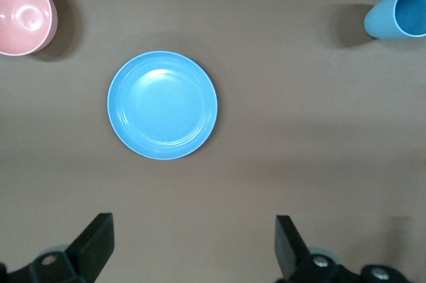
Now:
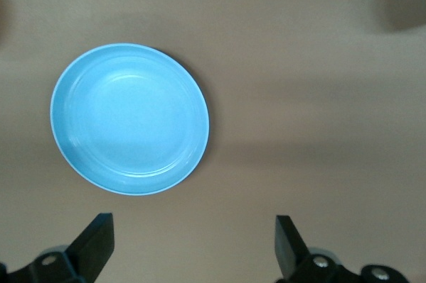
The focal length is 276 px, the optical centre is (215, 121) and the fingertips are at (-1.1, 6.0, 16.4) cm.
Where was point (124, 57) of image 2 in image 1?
[161, 60]
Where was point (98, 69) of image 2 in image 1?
[142, 69]
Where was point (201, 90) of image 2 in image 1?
[213, 85]
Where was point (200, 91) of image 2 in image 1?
[213, 86]
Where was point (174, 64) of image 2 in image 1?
[195, 66]
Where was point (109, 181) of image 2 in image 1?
[144, 149]
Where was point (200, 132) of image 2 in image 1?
[210, 116]
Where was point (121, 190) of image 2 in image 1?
[153, 156]
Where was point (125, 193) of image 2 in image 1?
[156, 158]
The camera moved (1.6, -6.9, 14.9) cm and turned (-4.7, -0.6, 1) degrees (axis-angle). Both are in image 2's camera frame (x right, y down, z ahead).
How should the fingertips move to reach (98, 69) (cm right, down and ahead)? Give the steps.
Same point in image 1: (142, 69)
Lens distortion: small
Corrected for the turn = (142, 69) rotated by (4.7, 0.6, -1) degrees = (143, 47)
Parallax in x = 143 − 98 = 45 px
Pixels from centre = 143 − 215 = -72 px
Depth = (focal length × move right − pixels from centre × move ahead) / parallax = (276 × 1.6 − (-72) × 14.9) / 45 = (441.6 − (-1072.8)) / 45 = 1514.4 / 45 = 33.7 cm
Right of the camera = (x − centre x) × depth / focal length = (98 − 215) × 33.7 / 276 = -14.3 cm
Down from the camera = (y − centre y) × depth / focal length = (69 − 121) × 33.7 / 276 = -6.3 cm
Offset = (right, down, depth) − fingertips = (-14.3, -6.3, 33.7) − (-1.1, 6.0, 16.4) = (-13.2, -12.3, 17.3) cm
If I closed now, would that point be between the fingertips? no
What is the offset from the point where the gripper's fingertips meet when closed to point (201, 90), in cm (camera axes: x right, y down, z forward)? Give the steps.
Same point in image 1: (213, 85)
Lens distortion: small
Corrected for the turn = (213, 85) rotated by (4.7, 0.6, -1) degrees = (215, 62)
Parallax in y = 62 − 90 = -28 px
Pixels from centre = 62 − 121 = -59 px
Depth = (focal length × move down − pixels from centre × move ahead) / parallax = (276 × (-6.9) − (-59) × 14.9) / (-28) = (-1904.4 − (-879.1)) / (-28) = -1025.3 / (-28) = 36.6 cm
Right of the camera = (x − centre x) × depth / focal length = (201 − 215) × 36.6 / 276 = -1.9 cm
Down from the camera = (y − centre y) × depth / focal length = (90 − 121) × 36.6 / 276 = -4.1 cm
Offset = (right, down, depth) − fingertips = (-1.9, -4.1, 36.6) − (-1.1, 6.0, 16.4) = (-0.8, -10.1, 20.2) cm
If I closed now, would that point be between the fingertips? no
